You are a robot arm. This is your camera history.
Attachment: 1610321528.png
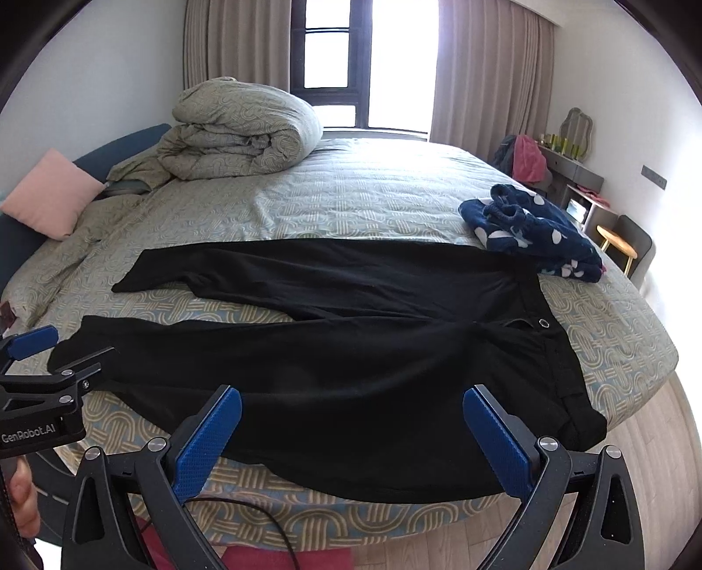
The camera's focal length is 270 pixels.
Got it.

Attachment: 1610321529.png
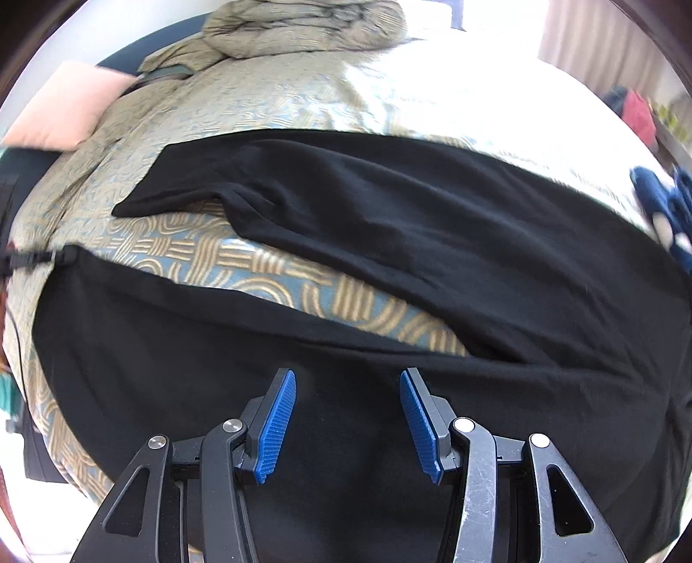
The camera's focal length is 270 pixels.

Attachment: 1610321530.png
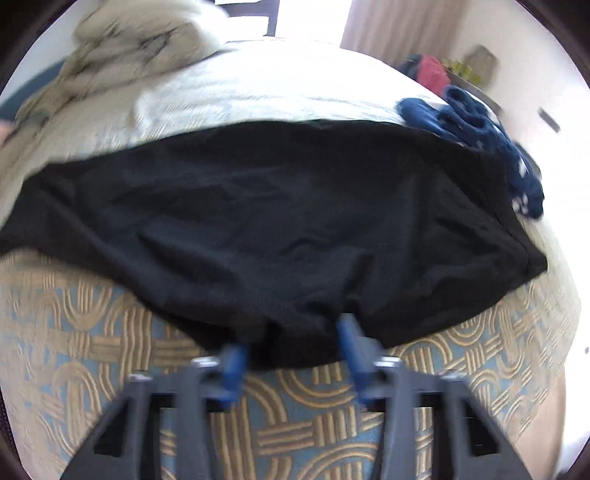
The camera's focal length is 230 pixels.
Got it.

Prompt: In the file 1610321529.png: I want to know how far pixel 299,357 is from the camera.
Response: I'd estimate 13.7 centimetres.

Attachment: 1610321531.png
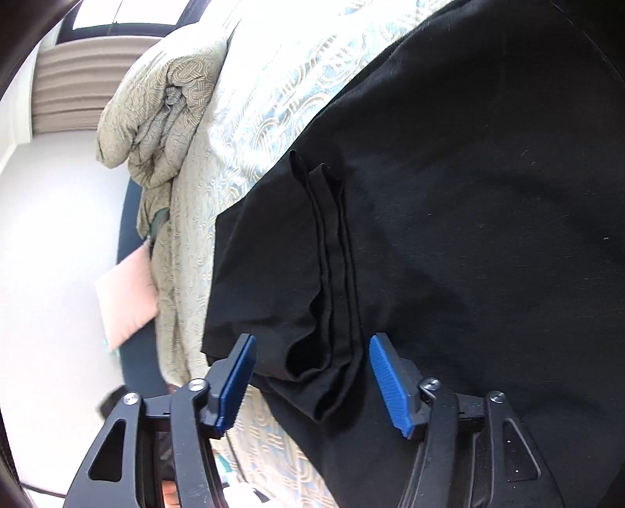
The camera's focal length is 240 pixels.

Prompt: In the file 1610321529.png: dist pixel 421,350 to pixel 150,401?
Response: They're about 17.5 centimetres apart.

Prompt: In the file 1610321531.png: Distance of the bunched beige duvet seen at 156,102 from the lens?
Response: About 46.5 centimetres.

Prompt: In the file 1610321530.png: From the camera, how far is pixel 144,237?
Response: That's 14.7 centimetres.

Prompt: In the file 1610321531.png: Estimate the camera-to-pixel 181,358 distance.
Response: It's 65.9 centimetres away.

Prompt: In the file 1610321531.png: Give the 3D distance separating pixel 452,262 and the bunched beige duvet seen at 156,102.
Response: It comes to 82.6 centimetres.

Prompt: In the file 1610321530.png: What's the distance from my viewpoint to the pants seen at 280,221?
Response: It's 16.5 centimetres away.

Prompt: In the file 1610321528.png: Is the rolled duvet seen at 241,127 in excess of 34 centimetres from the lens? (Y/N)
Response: Y

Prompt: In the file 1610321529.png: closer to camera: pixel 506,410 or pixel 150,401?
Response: I'd say pixel 506,410.

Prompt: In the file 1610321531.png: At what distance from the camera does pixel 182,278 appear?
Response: About 63.0 centimetres.

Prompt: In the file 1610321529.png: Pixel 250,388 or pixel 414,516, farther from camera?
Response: The farther one is pixel 250,388.

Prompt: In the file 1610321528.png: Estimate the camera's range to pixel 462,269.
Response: 39.2 centimetres from the camera.

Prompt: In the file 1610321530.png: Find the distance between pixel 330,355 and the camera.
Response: It's 12.4 centimetres away.

